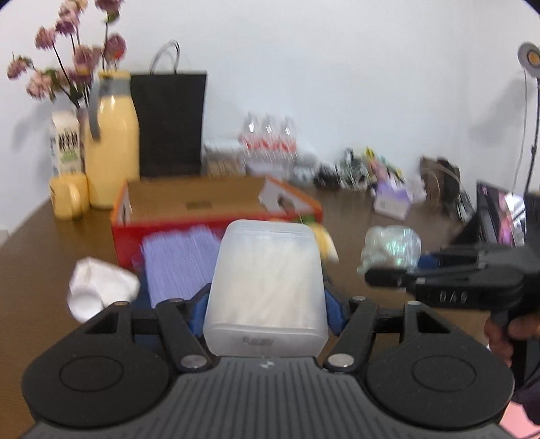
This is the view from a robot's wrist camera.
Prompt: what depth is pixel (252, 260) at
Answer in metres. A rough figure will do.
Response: 0.14 m or so.

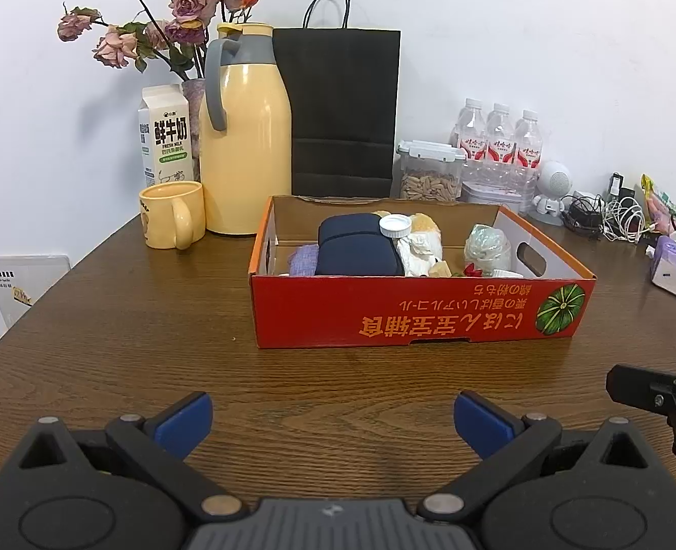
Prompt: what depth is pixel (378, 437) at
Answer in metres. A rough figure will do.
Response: 0.24 m or so.

